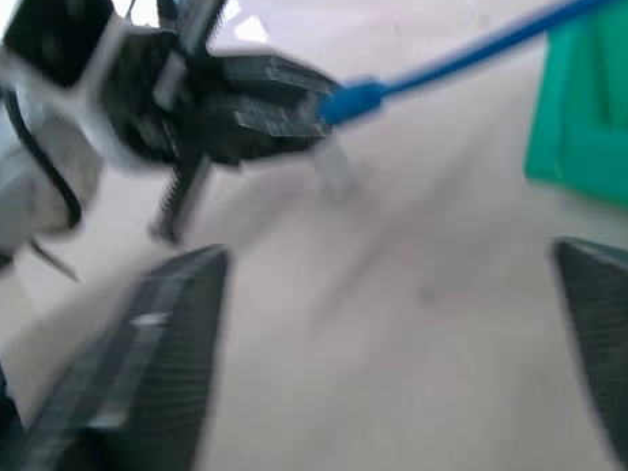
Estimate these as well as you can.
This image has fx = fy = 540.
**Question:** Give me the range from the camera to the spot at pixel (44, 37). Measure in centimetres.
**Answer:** Roughly 17.3 centimetres.

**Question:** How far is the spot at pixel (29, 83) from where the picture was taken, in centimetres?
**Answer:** Roughly 18.2 centimetres.

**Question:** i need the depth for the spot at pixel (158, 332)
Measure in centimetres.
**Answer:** Roughly 7.1 centimetres.

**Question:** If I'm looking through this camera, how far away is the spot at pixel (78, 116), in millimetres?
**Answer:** Roughly 203 millimetres.

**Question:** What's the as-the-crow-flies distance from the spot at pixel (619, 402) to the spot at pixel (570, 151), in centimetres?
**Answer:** Roughly 14.8 centimetres.

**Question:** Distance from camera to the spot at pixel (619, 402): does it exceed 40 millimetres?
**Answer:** Yep.

